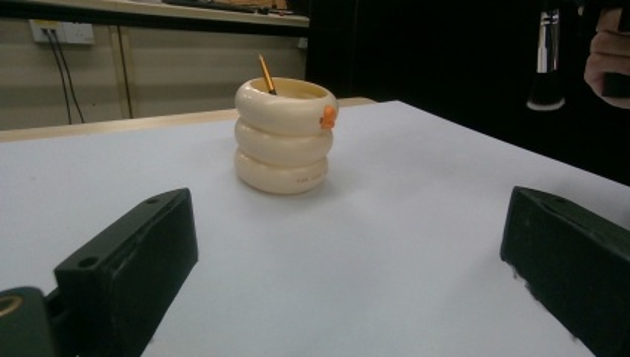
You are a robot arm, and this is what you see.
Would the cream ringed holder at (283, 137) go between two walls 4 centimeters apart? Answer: no
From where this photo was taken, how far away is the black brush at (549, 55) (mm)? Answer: 255 millimeters
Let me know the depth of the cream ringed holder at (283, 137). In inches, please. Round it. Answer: 12 inches
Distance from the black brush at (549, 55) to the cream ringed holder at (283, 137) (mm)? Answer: 228 millimeters
